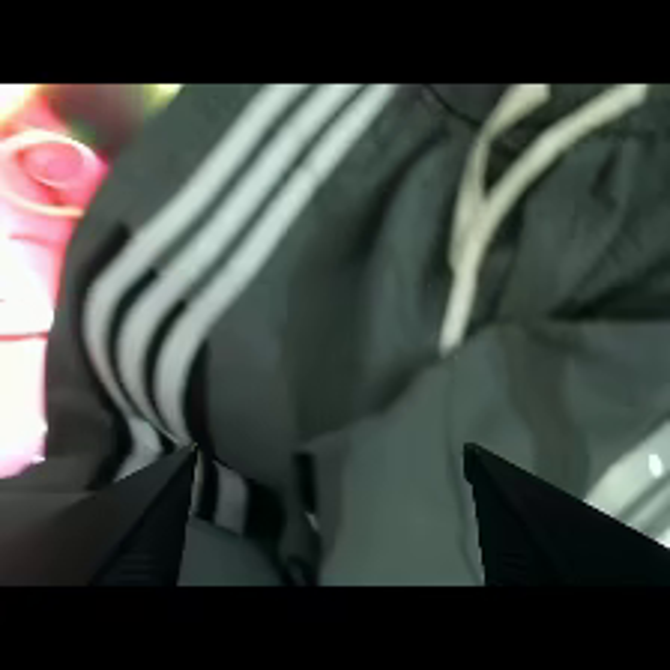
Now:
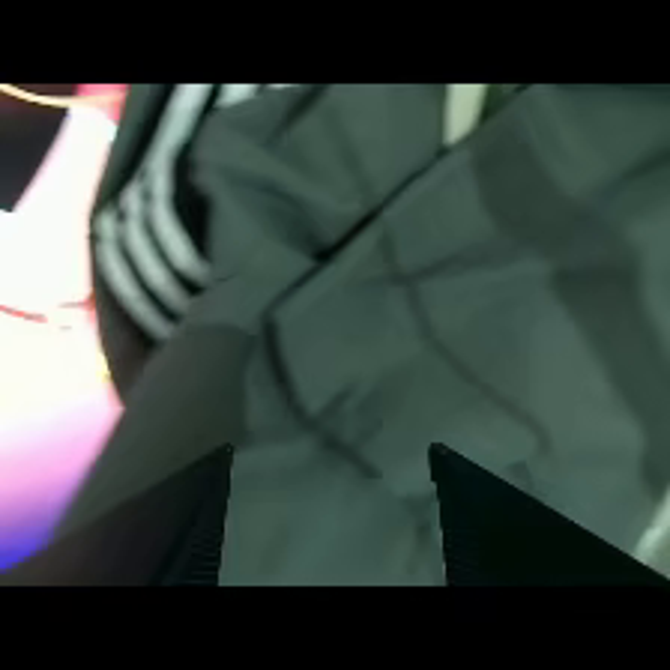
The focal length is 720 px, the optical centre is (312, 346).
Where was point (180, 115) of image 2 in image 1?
[268, 241]
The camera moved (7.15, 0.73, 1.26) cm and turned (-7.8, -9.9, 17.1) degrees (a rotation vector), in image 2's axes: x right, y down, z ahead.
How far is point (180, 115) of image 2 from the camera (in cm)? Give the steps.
Match in image 1: (268, 241)
Lens distortion: small
Without the rotation = (268, 241) rotated by (7.8, 9.9, -17.1) degrees = (347, 139)
Parallax in x = 347 - 180 = 167 px
Pixels from centre = 347 - 312 = 35 px
Depth = (focal length * move right - pixels from centre * move ahead) / parallax = (720 * 7.15 - 35 * 1.26) / 167 = (5148 - 44.1) / 167 = 5103.9 / 167 = 30.6 cm
